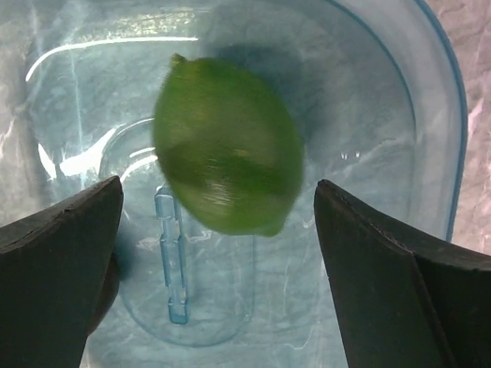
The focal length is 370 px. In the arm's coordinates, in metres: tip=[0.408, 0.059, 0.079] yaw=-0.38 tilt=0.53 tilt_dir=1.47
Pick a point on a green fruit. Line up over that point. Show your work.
Green fruit: at (228, 145)
Going straight down, the gripper lands at: (219, 177)
Error right in the image: about 0.002 m
Error up in the image: about 0.013 m
Image right, in the arm's axes = (cos(yaw), sin(yaw)) = (cos(-0.38), sin(-0.38)) = (0.929, -0.371)
Image up, in the arm's axes = (-sin(yaw), cos(yaw)) = (0.371, 0.929)
Move = error right * image right + error up * image up = 0.002 * (0.929, -0.371) + 0.013 * (0.371, 0.929) = (0.007, 0.011) m
Target = tip + move = (0.408, 0.059) + (0.007, 0.011) = (0.415, 0.070) m
Length of the move = sqrt(0.007^2 + 0.011^2) = 0.013 m
Lined up before the move (within 0.02 m)? 0.013 < 0.02, so yes
